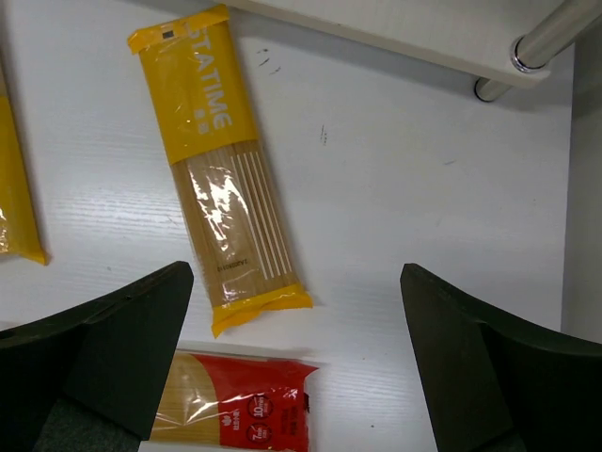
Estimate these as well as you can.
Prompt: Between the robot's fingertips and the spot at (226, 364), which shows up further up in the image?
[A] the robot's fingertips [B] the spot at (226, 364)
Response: A

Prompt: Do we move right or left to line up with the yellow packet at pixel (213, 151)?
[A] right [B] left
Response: B

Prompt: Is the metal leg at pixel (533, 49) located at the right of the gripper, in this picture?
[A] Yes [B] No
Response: A

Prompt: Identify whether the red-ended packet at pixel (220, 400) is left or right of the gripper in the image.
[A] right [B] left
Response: B

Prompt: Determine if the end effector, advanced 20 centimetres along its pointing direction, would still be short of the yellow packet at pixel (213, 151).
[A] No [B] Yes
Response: A

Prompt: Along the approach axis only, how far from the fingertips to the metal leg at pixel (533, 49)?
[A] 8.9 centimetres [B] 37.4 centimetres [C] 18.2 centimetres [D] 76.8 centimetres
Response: C

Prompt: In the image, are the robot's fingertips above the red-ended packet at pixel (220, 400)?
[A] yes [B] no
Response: A

